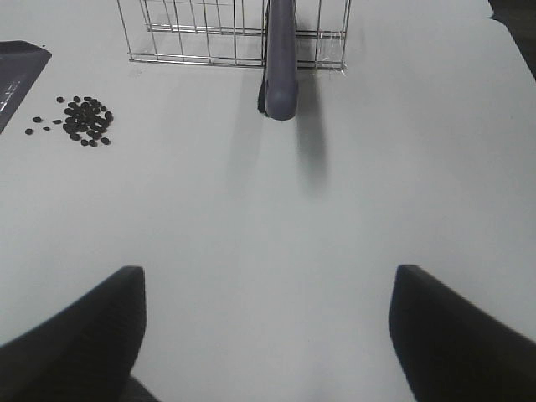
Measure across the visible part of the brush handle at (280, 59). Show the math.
Physical span ≈ 2.8 cm
Endpoints: (265, 58), (297, 61)
Apparent span = sqrt((297 - 265)^2 + (61 - 58)^2) = 32 px
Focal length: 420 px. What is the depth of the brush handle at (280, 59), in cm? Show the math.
Distance from the camera = focal length * physical span / apparent span = 420 * 2.8 / 32 = 36.8 cm
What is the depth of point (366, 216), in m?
0.424
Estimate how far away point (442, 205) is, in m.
0.433
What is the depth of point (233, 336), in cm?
34.7
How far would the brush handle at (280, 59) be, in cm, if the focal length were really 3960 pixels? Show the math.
Distance from the camera = focal length * physical span / apparent span = 3960 * 2.8 / 32 = 346.5 cm
